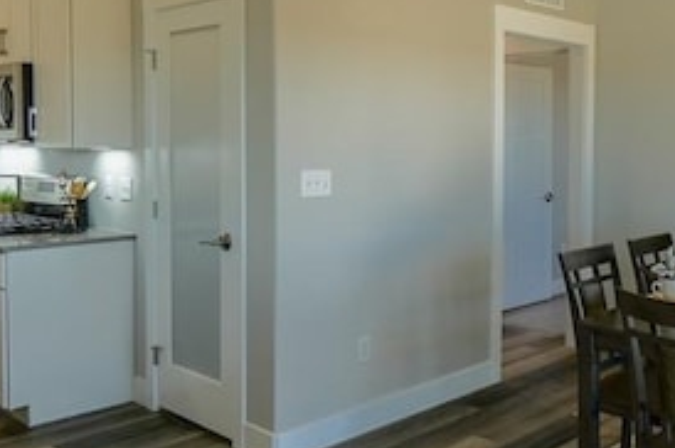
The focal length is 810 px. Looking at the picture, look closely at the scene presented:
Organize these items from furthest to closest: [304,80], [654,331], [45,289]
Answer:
[45,289] > [304,80] > [654,331]

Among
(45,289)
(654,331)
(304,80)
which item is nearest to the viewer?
(654,331)

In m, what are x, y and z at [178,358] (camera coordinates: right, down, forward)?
(-0.78, 0.68, 4.42)

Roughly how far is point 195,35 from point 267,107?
728 millimetres

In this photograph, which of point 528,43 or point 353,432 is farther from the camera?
point 528,43

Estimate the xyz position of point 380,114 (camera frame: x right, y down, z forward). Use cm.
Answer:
(22, -54, 397)

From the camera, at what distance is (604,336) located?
104 inches

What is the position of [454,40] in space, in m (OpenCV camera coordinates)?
(0.63, -0.99, 4.26)

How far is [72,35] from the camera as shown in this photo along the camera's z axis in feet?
14.4

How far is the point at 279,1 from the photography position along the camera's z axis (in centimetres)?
355

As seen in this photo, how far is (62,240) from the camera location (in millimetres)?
4461

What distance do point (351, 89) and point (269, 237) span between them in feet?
2.60

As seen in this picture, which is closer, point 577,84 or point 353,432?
point 353,432

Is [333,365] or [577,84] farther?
[577,84]

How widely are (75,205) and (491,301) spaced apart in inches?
95.1

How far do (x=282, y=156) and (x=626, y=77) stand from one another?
2.50 meters

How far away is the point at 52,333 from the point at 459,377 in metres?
2.10

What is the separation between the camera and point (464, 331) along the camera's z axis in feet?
14.9

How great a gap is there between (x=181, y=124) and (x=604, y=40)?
2691 mm

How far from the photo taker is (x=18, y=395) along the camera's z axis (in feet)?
14.2

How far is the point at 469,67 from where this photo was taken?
172 inches

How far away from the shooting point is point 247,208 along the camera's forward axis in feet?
12.4

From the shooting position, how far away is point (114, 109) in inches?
178
